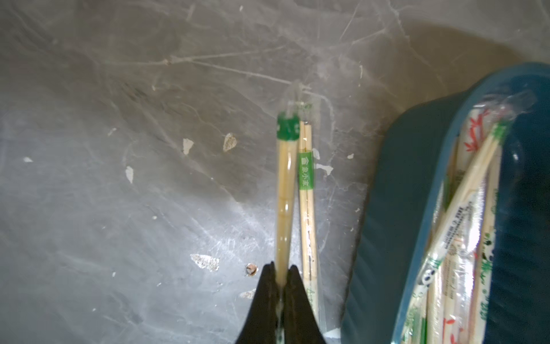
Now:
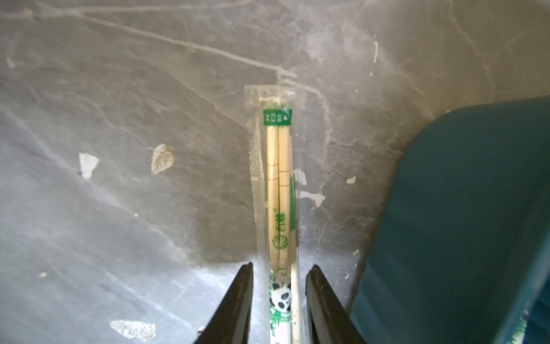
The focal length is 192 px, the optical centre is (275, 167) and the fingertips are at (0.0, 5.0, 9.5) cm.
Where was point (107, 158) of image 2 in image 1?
[198, 141]
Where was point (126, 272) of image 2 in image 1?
[203, 218]
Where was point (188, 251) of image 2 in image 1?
[243, 204]
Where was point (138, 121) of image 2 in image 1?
[217, 119]
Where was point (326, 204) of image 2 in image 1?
[333, 173]
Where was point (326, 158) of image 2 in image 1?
[332, 140]
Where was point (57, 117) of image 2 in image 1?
[173, 117]
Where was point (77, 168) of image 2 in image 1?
[181, 148]
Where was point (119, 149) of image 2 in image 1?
[205, 136]
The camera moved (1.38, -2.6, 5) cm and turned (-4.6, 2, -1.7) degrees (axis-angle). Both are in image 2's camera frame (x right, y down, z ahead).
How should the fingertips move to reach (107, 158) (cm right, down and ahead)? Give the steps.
Same point in image 1: (198, 141)
Lens distortion: small
Corrected for the turn = (198, 141) rotated by (4.6, -2, 1.7) degrees = (190, 122)
Disparity in x = 190 - 107 = 83 px
Pixels from centre = 190 - 275 = -85 px
Depth = (focal length * move right - pixels from centre * move ahead) / disparity = (192 * 1.38 - (-85) * 5) / 83 = (264.96 - (-425)) / 83 = 689.96 / 83 = 8.3 cm
Right of the camera = (x - centre x) * depth / focal length = (107 - 275) * 8.3 / 192 = -7.3 cm
Down from the camera = (y - centre y) * depth / focal length = (158 - 167) * 8.3 / 192 = -0.4 cm
Offset = (right, down, depth) - fingertips = (-7.3, -0.4, 8.3) - (0.0, 5.0, 9.5) = (-7.3, -5.4, -1.2) cm
Between the fingers? no
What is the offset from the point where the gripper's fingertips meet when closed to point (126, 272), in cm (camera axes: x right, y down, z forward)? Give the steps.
Same point in image 1: (203, 218)
Lens distortion: small
Corrected for the turn = (203, 218) rotated by (4.6, -2, 1.7) degrees = (195, 200)
Disparity in y = 200 - 272 = -72 px
Pixels from centre = 200 - 167 = 33 px
Depth = (focal length * move down - pixels from centre * move ahead) / disparity = (192 * (-2.6) - 33 * 5) / (-72) = (-499.2 - 165) / (-72) = -664.2 / (-72) = 9.2 cm
Right of the camera ≈ -7.2 cm
Down from the camera ≈ 4.7 cm
Offset = (right, down, depth) - fingertips = (-7.2, 4.7, 9.2) - (0.0, 5.0, 9.5) = (-7.2, -0.3, -0.3) cm
Between the fingers? no
